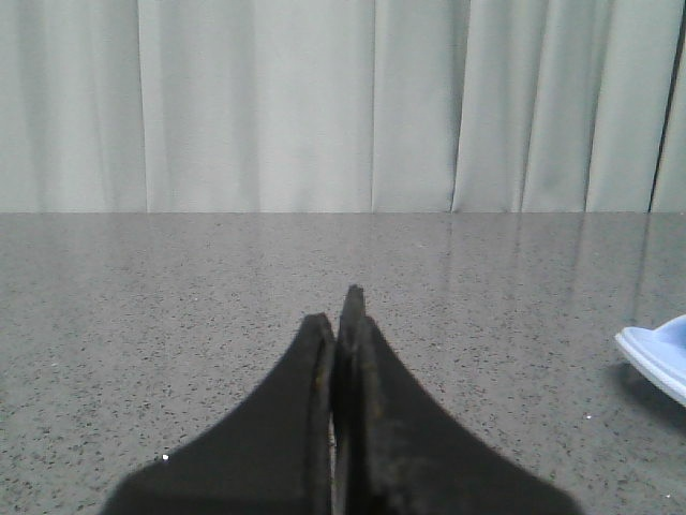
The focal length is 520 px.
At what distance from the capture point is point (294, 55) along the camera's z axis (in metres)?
0.689

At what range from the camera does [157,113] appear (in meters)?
0.699

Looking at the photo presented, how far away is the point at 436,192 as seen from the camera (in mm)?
748

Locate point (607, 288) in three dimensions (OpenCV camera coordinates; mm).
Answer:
(240, 50, 483)

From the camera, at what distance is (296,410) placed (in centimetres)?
7.8

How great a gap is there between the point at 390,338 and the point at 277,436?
0.317 metres

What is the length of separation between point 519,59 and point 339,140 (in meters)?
0.259

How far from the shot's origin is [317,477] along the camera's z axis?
68mm

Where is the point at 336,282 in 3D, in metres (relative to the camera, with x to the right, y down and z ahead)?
(-0.007, 0.046, 0.488)

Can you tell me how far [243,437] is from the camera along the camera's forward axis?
0.227ft

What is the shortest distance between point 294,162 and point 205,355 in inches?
16.39

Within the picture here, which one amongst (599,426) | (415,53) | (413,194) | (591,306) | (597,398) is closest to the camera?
(599,426)

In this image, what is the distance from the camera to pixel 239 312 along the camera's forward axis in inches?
16.59

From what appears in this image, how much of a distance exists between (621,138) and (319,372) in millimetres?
767

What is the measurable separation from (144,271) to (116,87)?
30.2 centimetres

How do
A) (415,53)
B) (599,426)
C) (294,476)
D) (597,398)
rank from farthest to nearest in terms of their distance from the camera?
(415,53)
(597,398)
(599,426)
(294,476)

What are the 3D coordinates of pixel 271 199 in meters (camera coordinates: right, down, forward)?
(-0.103, -0.049, 0.745)

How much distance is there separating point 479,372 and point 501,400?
0.032 metres

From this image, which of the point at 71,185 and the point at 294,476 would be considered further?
the point at 71,185

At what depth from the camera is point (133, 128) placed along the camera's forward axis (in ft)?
2.307

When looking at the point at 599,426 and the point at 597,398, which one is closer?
the point at 599,426

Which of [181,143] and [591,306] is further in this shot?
[181,143]

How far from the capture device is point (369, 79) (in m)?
0.699
